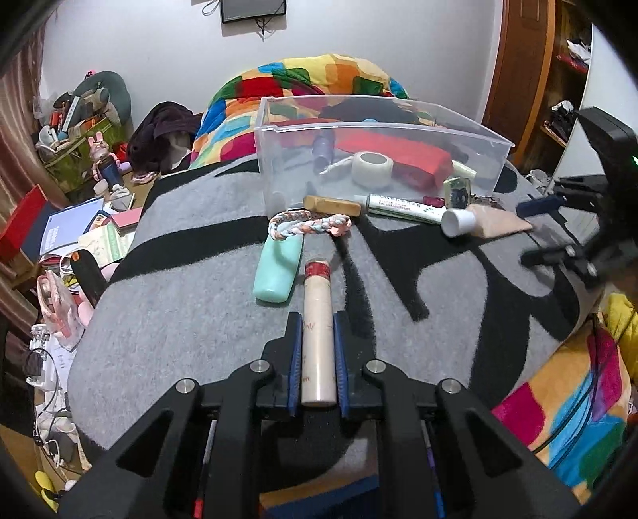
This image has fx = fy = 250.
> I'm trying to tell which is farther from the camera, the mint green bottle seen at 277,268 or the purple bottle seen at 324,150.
The purple bottle.
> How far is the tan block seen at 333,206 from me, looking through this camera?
7.0 inches or so.
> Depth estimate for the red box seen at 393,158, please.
About 7.1 inches from the camera.
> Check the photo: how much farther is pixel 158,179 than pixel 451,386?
Around 7.6 inches deeper.
